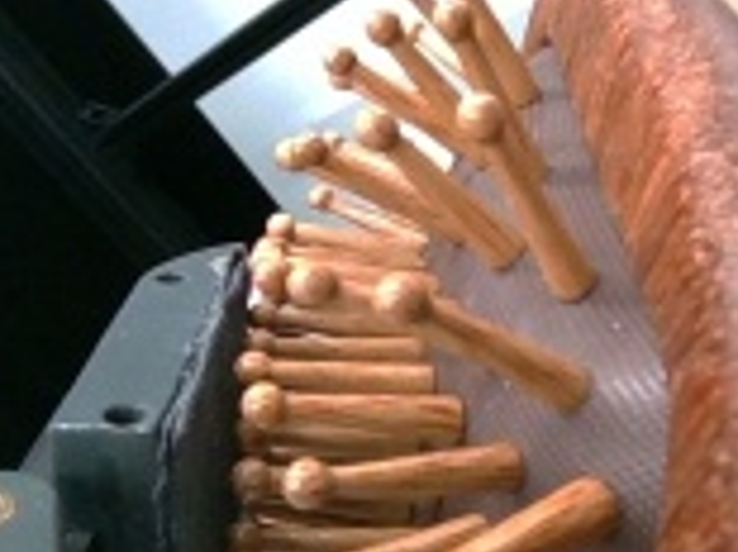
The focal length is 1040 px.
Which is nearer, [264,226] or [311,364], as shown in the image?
[311,364]

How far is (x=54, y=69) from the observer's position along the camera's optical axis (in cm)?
140.2

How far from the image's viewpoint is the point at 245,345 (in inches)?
4.30

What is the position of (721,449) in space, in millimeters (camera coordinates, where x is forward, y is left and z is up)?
(66, -23, -11)

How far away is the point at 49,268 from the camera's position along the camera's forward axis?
4.828 feet

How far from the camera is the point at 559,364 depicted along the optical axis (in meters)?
0.09

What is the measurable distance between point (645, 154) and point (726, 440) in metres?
0.02

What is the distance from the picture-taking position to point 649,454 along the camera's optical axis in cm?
8.1

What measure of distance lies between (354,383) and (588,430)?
27 millimetres

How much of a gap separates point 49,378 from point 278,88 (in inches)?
21.07

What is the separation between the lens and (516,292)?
3.98 inches

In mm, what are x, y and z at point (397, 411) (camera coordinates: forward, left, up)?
(99, -3, -13)

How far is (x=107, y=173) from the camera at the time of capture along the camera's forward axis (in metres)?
1.43

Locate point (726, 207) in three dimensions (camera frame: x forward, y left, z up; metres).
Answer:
(0.071, -0.025, 0.005)

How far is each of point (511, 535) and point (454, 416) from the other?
19 millimetres

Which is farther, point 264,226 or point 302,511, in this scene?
point 264,226

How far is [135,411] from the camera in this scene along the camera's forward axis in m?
0.08

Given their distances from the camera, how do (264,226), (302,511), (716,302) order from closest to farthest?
(716,302)
(302,511)
(264,226)

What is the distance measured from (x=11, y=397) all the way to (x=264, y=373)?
4.648ft

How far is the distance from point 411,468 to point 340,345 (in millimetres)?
20

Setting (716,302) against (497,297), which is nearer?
(716,302)

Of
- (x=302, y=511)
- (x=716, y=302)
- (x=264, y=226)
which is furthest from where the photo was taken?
(x=264, y=226)

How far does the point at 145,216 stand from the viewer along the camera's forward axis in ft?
4.77
